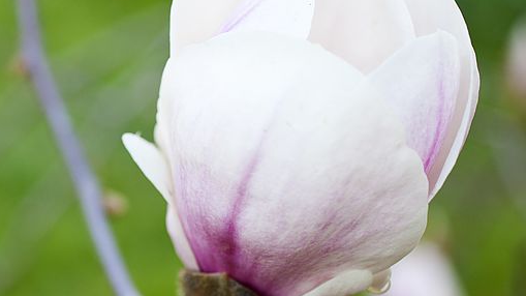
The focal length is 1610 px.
distance from the white petal located at (287, 169) to the magnolia flower located at (301, 127)?
=> 0.9cm
how wide would u say the white petal located at (287, 169) is
=> 4.6cm
Find the distance between the white petal located at (287, 169) and the camera.
=> 30.6cm
From this vantage point, how far off is the magnolia flower located at (301, 127)?
=> 30.0cm
